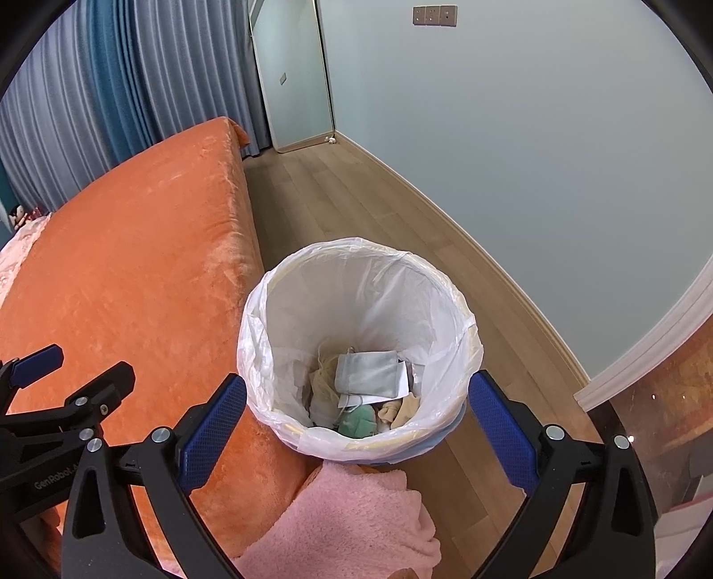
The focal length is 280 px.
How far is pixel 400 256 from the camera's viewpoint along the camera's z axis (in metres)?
0.345

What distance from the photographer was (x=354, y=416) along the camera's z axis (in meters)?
0.386

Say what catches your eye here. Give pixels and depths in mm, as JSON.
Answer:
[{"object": "trash bin", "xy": [361, 284], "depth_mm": 394}, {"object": "pink towel-like cloth", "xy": [351, 520], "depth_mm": 174}]

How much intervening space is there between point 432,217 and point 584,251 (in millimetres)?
731

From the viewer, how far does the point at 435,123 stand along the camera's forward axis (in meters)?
0.922

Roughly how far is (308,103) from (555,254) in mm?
1936

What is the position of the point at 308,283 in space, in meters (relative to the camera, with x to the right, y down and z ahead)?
(-0.066, -0.022, 0.361)

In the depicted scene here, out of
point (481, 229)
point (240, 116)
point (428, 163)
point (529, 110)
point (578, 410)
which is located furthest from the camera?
point (240, 116)

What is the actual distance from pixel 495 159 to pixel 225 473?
3.330 feet

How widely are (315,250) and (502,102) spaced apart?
77.1 cm

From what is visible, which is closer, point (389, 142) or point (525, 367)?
point (525, 367)

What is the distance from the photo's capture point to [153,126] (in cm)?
123.5

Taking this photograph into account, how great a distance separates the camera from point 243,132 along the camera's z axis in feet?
4.230

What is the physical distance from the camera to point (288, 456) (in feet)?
0.845

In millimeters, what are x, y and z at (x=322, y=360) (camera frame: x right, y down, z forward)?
(-58, 98, 442)

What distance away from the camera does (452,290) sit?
0.305 meters

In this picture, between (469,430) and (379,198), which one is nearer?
(469,430)

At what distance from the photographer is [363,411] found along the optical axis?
0.388m
